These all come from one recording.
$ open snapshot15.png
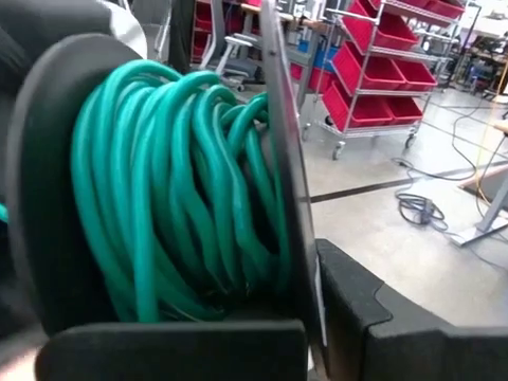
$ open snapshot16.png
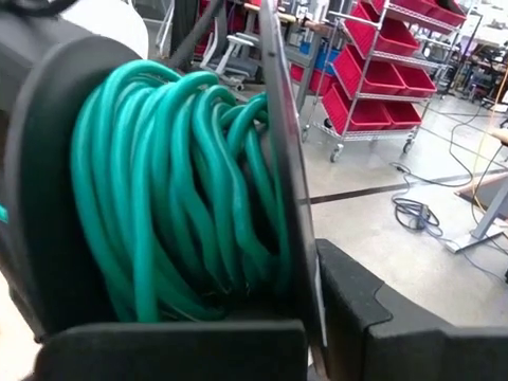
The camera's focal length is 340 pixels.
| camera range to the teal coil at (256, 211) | 0.08 m |
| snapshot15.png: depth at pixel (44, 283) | 0.07 m |
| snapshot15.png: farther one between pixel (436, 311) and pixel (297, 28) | pixel (297, 28) |
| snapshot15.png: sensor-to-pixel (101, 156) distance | 0.08 m |
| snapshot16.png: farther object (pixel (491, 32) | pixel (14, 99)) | pixel (491, 32) |
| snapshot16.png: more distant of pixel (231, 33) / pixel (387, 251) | pixel (231, 33) |
